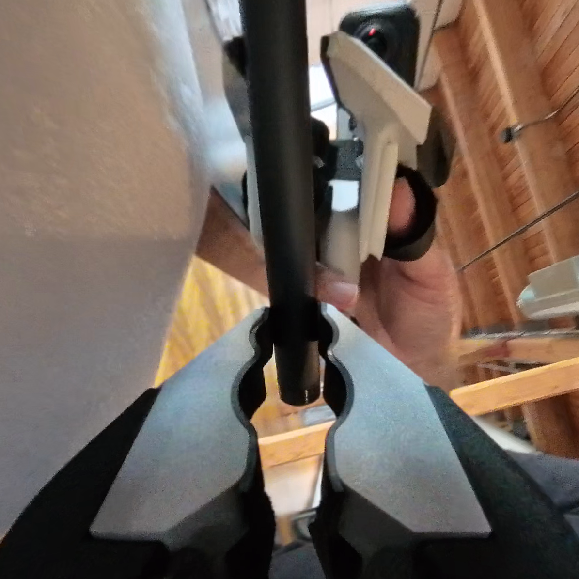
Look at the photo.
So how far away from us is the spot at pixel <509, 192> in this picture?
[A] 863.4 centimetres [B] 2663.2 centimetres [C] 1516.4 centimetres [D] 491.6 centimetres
[D] 491.6 centimetres

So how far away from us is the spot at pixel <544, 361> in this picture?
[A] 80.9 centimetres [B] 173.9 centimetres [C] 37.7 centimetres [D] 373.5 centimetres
[D] 373.5 centimetres

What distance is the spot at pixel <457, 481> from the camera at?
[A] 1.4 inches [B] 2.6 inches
[B] 2.6 inches

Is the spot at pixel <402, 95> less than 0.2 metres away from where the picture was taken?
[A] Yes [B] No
[A] Yes

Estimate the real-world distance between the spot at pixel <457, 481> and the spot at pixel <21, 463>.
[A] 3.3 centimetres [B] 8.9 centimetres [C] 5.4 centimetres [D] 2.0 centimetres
[B] 8.9 centimetres

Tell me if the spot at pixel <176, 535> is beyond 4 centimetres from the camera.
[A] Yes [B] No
[A] Yes

